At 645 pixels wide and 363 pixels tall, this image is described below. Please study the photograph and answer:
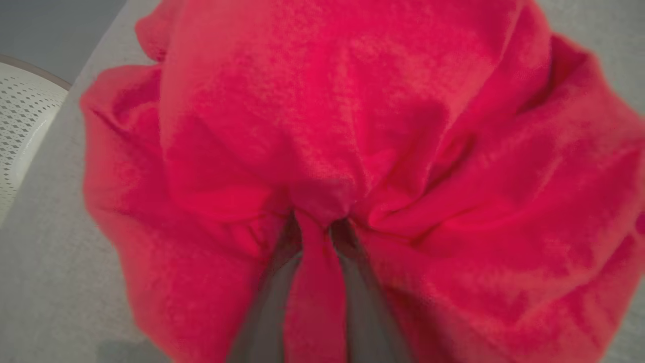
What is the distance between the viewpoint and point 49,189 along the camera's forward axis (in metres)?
0.119

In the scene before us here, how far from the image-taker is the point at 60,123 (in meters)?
0.132

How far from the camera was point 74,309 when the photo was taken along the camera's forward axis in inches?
4.01

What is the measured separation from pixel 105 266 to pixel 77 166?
5.3cm

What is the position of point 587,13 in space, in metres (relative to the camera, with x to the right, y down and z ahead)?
(0.157, -0.097, 0.136)

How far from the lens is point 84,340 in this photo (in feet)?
0.324

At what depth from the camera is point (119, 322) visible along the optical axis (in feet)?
0.328

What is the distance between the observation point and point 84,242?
108 millimetres

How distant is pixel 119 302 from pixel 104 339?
0.051 feet

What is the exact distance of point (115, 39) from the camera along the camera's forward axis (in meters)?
0.143

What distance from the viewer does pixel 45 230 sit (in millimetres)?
112

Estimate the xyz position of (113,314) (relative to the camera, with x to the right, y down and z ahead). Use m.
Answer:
(-0.087, 0.057, 0.101)

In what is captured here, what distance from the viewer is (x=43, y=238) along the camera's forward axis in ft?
0.366

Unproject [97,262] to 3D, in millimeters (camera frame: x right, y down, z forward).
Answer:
(-98, 38, 106)
